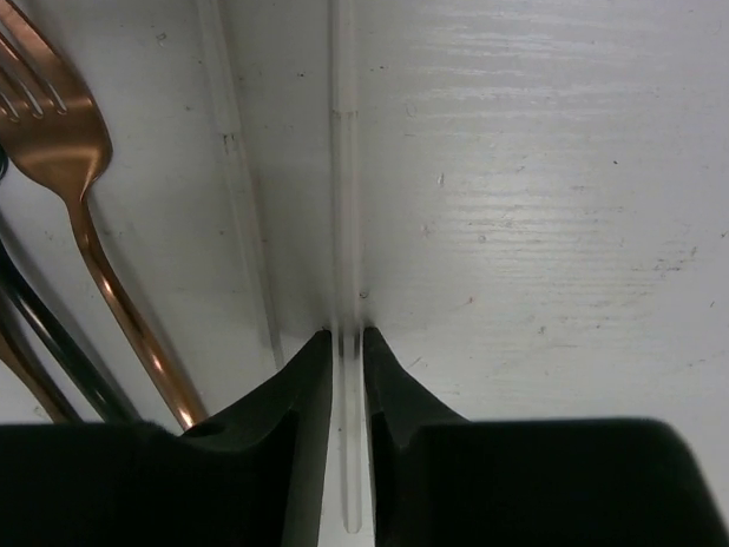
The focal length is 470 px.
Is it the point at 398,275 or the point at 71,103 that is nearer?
the point at 71,103

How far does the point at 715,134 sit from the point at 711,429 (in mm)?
124

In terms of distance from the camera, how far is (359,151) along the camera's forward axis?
0.116m

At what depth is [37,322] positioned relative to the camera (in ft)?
0.457

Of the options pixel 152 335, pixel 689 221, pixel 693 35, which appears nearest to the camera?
pixel 693 35

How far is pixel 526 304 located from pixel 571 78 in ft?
0.216

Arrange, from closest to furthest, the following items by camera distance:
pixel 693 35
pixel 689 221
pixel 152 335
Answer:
pixel 693 35, pixel 689 221, pixel 152 335

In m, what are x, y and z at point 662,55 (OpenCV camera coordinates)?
(0.067, -0.049, 0.104)

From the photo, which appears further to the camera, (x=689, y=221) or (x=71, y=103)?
(x=689, y=221)

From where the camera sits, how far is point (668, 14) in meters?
0.100

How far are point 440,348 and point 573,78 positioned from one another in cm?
8.7

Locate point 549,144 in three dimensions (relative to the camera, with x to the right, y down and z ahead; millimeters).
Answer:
(46, -32, 116)

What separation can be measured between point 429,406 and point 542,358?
87 millimetres

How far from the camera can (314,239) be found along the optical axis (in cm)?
13.0

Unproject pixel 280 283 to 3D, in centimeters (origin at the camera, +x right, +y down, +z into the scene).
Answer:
(-2.5, 0.3, 13.9)

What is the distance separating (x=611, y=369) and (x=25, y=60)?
0.614 feet

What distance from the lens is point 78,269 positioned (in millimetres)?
135

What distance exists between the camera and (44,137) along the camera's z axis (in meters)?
0.110

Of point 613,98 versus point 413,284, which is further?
point 413,284

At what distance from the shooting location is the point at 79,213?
12.2 centimetres

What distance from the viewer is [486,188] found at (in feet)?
0.400

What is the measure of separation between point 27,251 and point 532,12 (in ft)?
0.474

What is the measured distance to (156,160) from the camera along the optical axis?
0.385 ft
